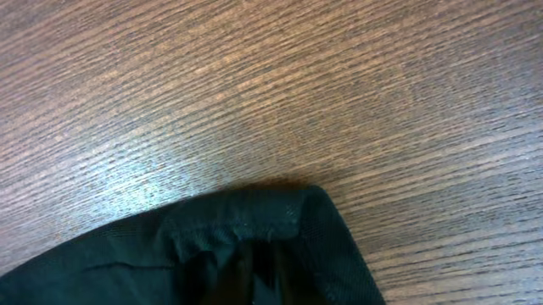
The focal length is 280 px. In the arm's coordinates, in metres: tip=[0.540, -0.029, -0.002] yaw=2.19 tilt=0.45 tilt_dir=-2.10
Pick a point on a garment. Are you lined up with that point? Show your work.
Garment: at (110, 266)
Going straight down, the gripper lands at: (270, 247)
Error right in the picture ≈ -0.071 m
Error up in the picture ≈ -0.017 m
Picture right, in the arm's axes = (cos(yaw), sin(yaw)) = (cos(2.19), sin(2.19)) = (-0.580, 0.814)
Picture up, in the arm's axes = (-sin(yaw), cos(yaw)) = (-0.814, -0.580)
Move = error right · picture right + error up · picture up = -0.071 · (-0.580, 0.814) + (-0.017) · (-0.814, -0.580) = (0.055, -0.048) m
New position = tip + move = (0.540, -0.029) + (0.055, -0.048) = (0.595, -0.077) m
Distance to move = √(0.055² + (-0.048)²) = 0.073 m
Lined up (within 0.02 m)? 0.073 ≥ 0.02, so no
